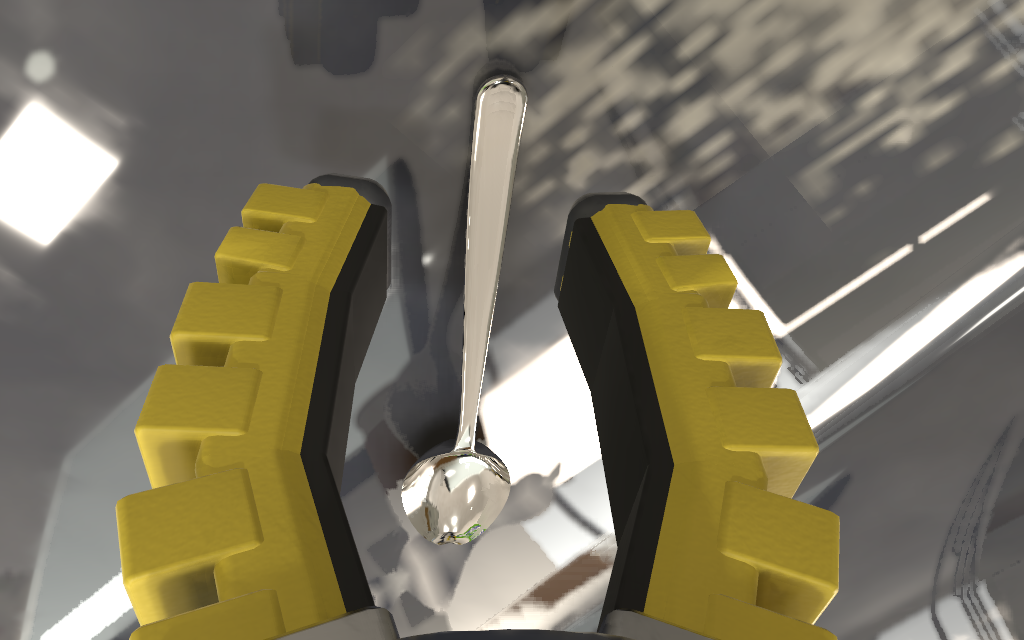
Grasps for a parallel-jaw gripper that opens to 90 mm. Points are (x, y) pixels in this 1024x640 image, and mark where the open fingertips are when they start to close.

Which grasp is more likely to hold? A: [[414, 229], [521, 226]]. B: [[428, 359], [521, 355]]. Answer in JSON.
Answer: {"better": "B", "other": "slips"}

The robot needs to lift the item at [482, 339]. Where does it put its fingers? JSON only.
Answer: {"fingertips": [[405, 390], [525, 387]]}

